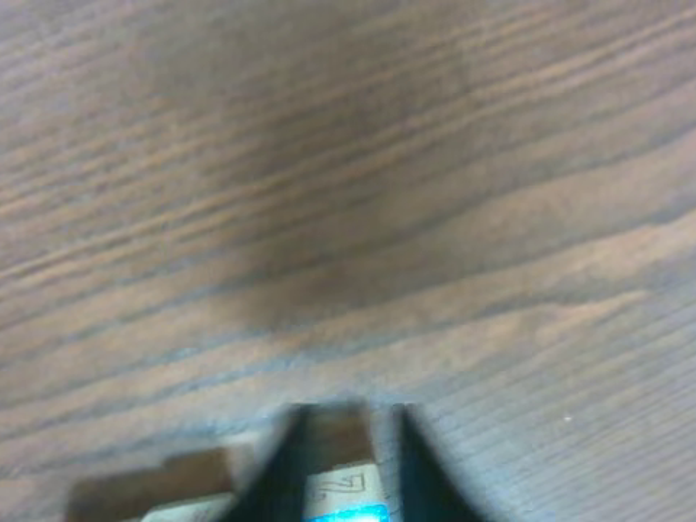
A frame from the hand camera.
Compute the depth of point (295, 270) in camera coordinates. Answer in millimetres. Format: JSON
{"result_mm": 161}

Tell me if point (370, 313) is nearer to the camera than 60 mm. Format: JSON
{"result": false}

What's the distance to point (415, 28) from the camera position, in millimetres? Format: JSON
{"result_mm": 167}

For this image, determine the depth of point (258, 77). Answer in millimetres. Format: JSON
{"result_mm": 165}

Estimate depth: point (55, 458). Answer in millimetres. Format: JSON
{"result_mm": 156}

